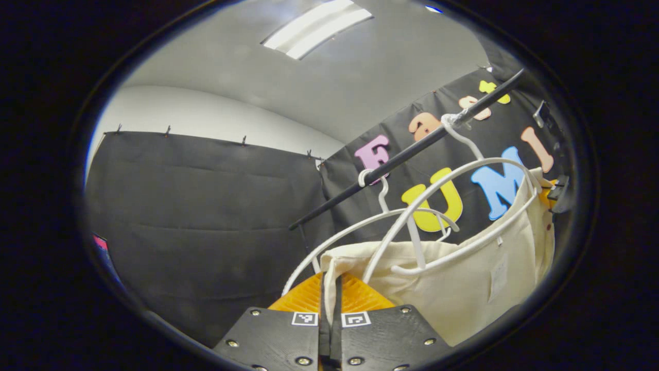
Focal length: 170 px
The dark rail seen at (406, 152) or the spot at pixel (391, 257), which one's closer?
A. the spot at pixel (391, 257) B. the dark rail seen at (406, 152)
A
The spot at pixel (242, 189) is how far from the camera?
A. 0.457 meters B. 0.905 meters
B
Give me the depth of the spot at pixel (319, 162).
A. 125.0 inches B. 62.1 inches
B
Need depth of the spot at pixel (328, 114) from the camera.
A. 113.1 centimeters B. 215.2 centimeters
B
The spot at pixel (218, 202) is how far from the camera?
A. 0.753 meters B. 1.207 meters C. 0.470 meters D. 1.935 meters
A
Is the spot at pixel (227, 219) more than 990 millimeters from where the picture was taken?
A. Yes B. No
B
